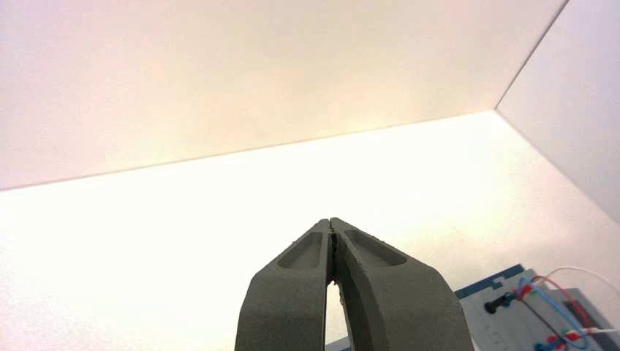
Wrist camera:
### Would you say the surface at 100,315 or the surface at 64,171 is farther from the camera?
Of the surface at 100,315 and the surface at 64,171, the more distant from the viewpoint is the surface at 64,171.

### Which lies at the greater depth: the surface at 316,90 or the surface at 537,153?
Of the surface at 316,90 and the surface at 537,153, the more distant from the viewpoint is the surface at 537,153.

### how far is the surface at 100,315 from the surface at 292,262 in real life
In the real scene, the surface at 292,262 and the surface at 100,315 are separated by 420 millimetres, point to point.

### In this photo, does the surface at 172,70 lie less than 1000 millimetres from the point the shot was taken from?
yes

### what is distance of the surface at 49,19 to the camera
The depth of the surface at 49,19 is 348 millimetres.

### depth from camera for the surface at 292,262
From the lens, the surface at 292,262 is about 92 millimetres away.

